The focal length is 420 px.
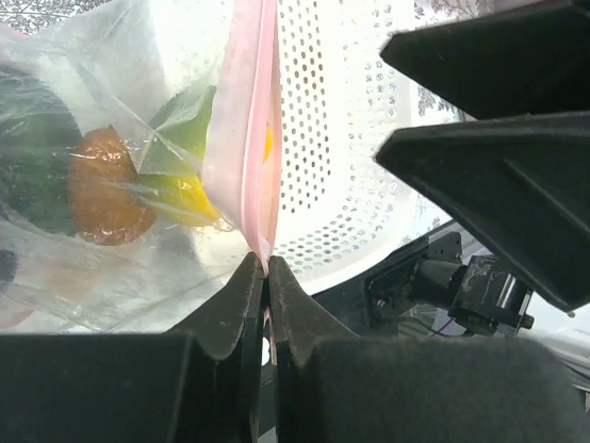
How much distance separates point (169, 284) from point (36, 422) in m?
0.333

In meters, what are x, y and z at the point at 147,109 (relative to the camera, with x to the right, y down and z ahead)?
(-0.114, -0.087, 0.315)

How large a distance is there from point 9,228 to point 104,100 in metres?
0.111

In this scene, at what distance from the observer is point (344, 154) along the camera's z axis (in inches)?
17.74

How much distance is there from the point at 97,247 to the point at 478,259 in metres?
0.405

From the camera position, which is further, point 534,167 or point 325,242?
point 325,242

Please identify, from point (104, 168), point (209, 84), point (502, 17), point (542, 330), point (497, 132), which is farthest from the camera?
point (542, 330)

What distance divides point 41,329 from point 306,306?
0.283m

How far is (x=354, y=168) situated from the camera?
451 mm

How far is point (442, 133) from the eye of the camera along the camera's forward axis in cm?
12.7

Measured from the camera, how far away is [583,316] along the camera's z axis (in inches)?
16.81

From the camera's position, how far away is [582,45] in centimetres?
18.4

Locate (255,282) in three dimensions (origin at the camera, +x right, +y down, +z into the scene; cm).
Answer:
(-1.1, 1.6, 11.2)

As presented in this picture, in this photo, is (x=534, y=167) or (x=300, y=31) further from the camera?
(x=300, y=31)

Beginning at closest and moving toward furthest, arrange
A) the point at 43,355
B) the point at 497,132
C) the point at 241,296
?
the point at 43,355, the point at 241,296, the point at 497,132

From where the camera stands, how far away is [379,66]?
0.403 m

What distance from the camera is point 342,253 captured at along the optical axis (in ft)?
1.254

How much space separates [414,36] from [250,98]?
0.343ft

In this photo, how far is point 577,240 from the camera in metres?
0.136

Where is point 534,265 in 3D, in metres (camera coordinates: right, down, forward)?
(0.079, 0.015, 0.143)

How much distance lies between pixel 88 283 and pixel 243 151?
240mm

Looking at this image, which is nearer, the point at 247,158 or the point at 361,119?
the point at 247,158

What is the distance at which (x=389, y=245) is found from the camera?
0.394 m
